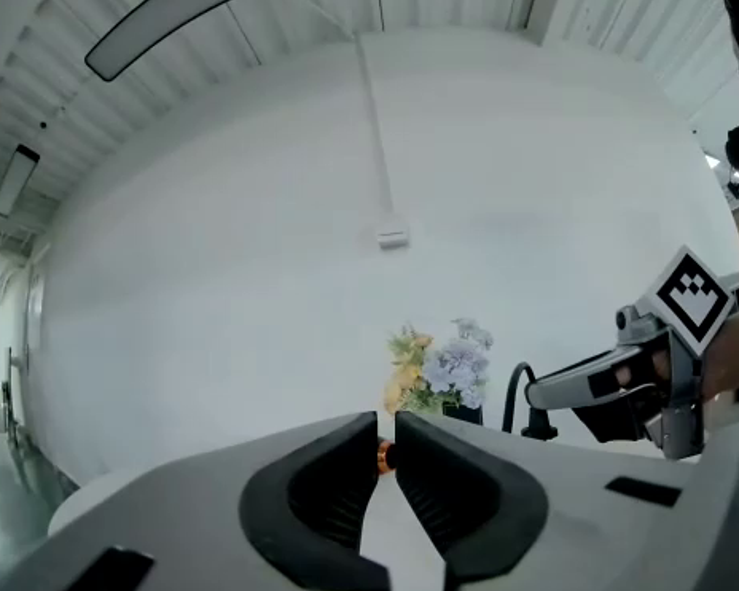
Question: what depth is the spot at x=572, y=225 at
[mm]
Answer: 619 mm

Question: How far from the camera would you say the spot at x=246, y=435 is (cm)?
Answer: 68.0 cm

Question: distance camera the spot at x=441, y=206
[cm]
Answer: 70.4 cm

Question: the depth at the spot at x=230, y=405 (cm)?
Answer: 70.9 cm

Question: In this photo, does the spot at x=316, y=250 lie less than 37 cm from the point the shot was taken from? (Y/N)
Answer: N

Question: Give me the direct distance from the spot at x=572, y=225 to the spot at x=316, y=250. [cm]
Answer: 84.2 cm

